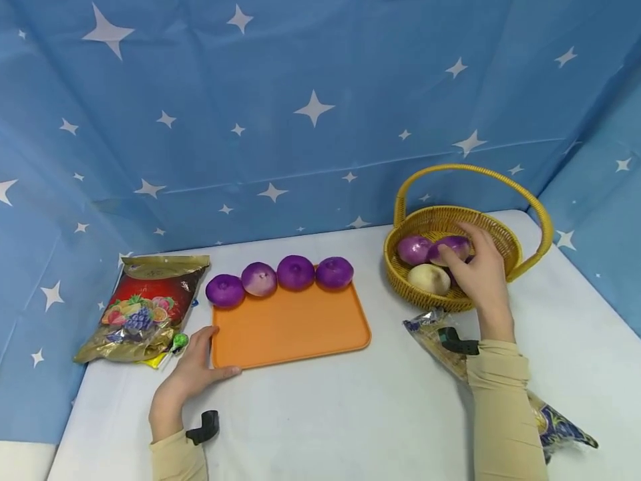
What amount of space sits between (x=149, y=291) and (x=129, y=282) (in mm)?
61

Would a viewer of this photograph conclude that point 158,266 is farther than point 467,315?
Yes

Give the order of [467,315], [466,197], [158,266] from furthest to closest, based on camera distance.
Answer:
[466,197] → [158,266] → [467,315]

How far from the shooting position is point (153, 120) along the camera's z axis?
46.9 cm

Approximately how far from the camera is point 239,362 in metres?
0.575

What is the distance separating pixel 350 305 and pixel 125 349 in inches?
17.48

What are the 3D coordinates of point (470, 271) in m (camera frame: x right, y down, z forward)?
(0.226, 0.052, 0.506)

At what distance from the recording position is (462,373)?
532 millimetres

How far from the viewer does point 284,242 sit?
30.02 inches

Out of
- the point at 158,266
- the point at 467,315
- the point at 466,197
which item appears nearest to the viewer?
the point at 467,315

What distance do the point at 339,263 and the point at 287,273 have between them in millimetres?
111

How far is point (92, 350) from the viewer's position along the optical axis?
1.830ft

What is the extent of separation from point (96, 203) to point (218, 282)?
312 mm

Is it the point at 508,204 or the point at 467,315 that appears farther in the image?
the point at 508,204

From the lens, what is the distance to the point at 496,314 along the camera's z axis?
463 mm

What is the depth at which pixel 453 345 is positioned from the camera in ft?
1.640

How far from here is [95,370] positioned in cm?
56.6

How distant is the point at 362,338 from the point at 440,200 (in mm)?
395

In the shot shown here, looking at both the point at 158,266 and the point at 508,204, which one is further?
the point at 508,204

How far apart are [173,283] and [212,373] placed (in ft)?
0.754

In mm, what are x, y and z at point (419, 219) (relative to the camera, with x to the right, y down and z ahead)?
(219, -51, 727)

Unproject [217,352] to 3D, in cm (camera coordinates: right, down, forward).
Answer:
(-19.9, 24.1, 59.1)

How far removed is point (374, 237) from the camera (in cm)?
76.8
